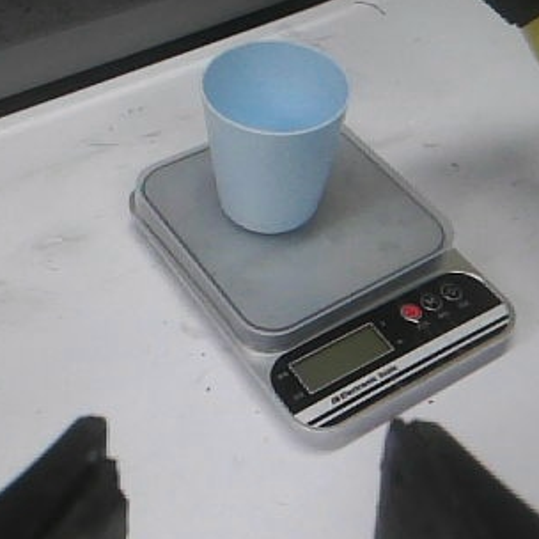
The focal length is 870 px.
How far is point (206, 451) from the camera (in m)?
0.432
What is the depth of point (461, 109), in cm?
62.0
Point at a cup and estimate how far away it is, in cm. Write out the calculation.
Pixel: (273, 96)
Opposite edges: (275, 41), (275, 233)
Size in pixels = 233 - 41 = 192 px
True size: about 10.1 cm
Depth = focal length * true size / size in pixels = 870 * 10.1 / 192 = 45.8 cm
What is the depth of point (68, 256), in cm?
51.5
